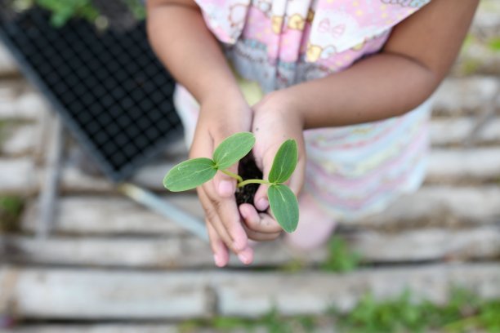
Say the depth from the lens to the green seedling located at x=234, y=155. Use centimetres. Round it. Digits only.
50
